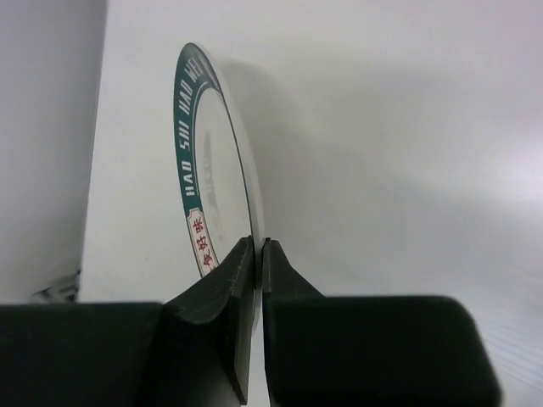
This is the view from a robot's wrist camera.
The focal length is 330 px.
Tell me how far into the scene the spot at x=290, y=292 sits, measured from the camera. In inches, please. Reply in plain English. Roughly 3.3 inches from the viewpoint.
Tell me how far into the scene the spot at x=512, y=282 sits, measured from the camera. In inches, please. Reply in plain English. Roughly 7.7 inches from the viewpoint.
Tell me how far into the scene the spot at x=517, y=32 sits, measured from the camera. In inches, please. Reply in plain English. Roughly 7.0 inches from the viewpoint.
Tell me how far into the scene the spot at x=64, y=201 sits, measured from the camera. In inches, please. Reply in plain English. Roughly 20.0 inches from the viewpoint.
Tell me how far into the scene the spot at x=517, y=236 sits, measured from the camera. In inches, please. Reply in plain English. Roughly 7.5 inches from the viewpoint.
Tell me how far into the scene the spot at x=331, y=57 sits, measured from the camera. In inches, please. Reply in plain English. Roughly 8.9 inches from the viewpoint.
Can you estimate how far the spot at x=290, y=292 is from the spot at x=512, y=282? In inches, please. Reply in plain English. Close to 7.1 inches.
